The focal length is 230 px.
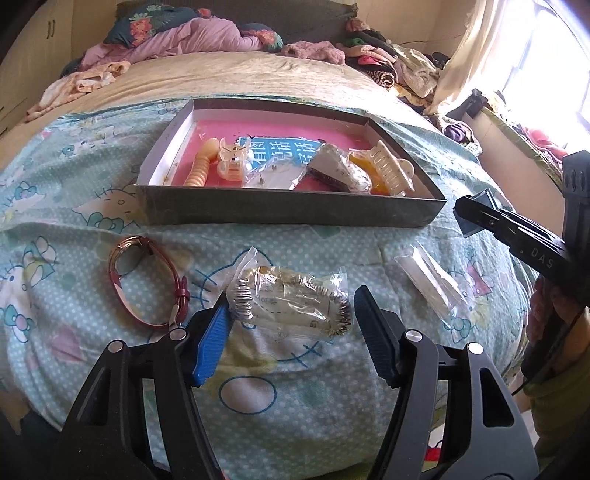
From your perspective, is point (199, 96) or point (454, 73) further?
point (454, 73)

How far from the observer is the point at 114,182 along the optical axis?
18.6cm

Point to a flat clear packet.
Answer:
(427, 280)

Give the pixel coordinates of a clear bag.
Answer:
(288, 295)

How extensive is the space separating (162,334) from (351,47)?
1.963m

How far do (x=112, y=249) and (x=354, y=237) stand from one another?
8.37 inches

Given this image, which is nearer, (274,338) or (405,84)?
(274,338)

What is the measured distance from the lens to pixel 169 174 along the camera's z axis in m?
0.205

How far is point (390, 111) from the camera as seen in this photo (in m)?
0.595

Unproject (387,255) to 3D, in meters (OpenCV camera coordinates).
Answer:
(0.089, 0.019, 0.203)

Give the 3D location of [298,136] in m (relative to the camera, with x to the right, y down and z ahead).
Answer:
(0.005, -0.144, 0.308)

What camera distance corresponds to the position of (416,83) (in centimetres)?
125.1

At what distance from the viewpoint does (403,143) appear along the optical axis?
389 millimetres

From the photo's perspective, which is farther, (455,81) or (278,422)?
(455,81)

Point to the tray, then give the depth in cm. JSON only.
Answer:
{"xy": [288, 218], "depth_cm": 18.8}

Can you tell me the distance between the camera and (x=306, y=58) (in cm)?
109.7

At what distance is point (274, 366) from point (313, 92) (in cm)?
61.7

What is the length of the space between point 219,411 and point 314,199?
0.163 metres

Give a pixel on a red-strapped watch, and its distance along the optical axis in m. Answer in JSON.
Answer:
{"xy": [147, 284], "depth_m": 0.138}

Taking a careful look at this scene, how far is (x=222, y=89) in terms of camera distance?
42.3cm

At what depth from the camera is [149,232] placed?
0.155m
